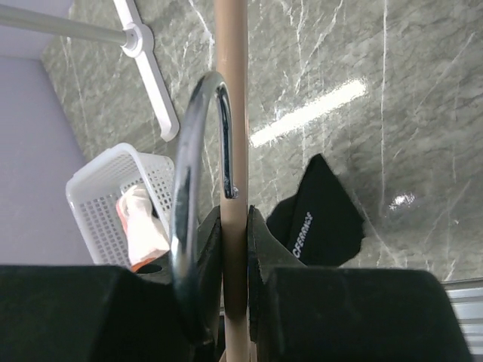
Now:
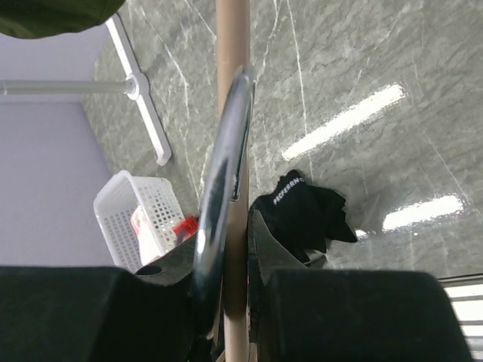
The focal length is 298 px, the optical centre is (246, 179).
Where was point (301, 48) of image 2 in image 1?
[391, 3]
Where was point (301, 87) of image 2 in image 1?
[384, 52]
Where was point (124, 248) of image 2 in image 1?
[104, 241]
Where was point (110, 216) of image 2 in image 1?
[87, 201]
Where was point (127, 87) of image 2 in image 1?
[128, 39]
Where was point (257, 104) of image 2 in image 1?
[316, 70]
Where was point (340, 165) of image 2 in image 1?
[423, 146]
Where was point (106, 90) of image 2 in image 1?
[102, 39]
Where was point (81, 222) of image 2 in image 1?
[44, 209]
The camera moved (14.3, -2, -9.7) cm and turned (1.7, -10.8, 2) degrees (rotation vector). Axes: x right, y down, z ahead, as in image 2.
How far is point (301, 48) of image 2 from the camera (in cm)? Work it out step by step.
Same point in image 1: (391, 3)
Lens distortion: small
Corrected for the turn = (391, 3) rotated by (-1.7, 10.8, -2) degrees = (458, -12)
Parallax in x = 458 - 301 = 157 px
Pixels from centre = 458 - 246 = 212 px
Depth = (focal length * move right - pixels from centre * move ahead) / parallax = (298 * 14.3 - 212 * (-9.7)) / 157 = (4261.4 - (-2056.4)) / 157 = 6317.8 / 157 = 40.2 cm
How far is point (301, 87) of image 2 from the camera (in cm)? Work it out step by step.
Same point in image 1: (384, 52)
Lens distortion: small
Corrected for the turn = (384, 52) rotated by (-1.7, 10.8, -2) degrees = (452, 42)
Parallax in x = 452 - 301 = 151 px
Pixels from centre = 452 - 246 = 206 px
Depth = (focal length * move right - pixels from centre * move ahead) / parallax = (298 * 14.3 - 206 * (-9.7)) / 151 = (4261.4 - (-1998.2)) / 151 = 6259.6 / 151 = 41.5 cm
